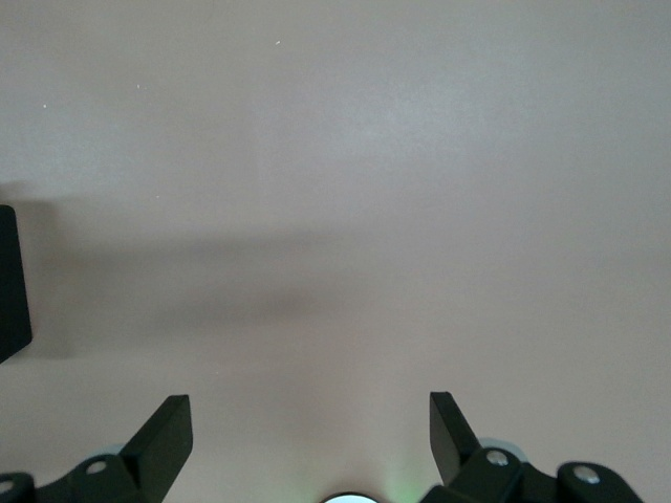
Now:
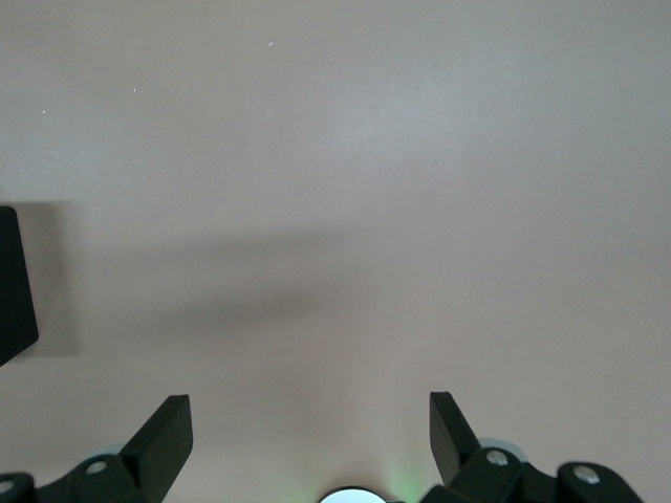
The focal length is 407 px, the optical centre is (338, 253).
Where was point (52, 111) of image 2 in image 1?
[53, 106]
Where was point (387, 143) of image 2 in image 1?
[393, 145]
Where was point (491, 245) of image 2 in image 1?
[496, 250]
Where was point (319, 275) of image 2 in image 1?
[322, 277]
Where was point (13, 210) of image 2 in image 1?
[10, 208]
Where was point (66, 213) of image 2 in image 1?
[65, 210]
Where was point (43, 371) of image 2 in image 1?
[38, 371]
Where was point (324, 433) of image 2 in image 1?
[324, 437]
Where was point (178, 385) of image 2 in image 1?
[178, 385]
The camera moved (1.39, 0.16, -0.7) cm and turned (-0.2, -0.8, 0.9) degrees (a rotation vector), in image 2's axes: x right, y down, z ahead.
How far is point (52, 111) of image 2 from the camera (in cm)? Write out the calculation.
Same point in image 1: (53, 106)
Lens distortion: small
Without the rotation = (53, 106) rotated by (0.2, 0.8, -0.9) degrees = (59, 110)
Parallax in x = 59 - 52 = 7 px, too small to triangulate
Depth by eye ~ 58.8 cm
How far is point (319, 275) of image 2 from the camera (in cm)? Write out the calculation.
Same point in image 1: (322, 277)
Lens distortion: small
Without the rotation = (322, 277) rotated by (0.2, 0.8, -0.9) degrees = (328, 276)
Parallax in x = 328 - 319 = 9 px, too small to triangulate
Depth by eye ~ 62.9 cm
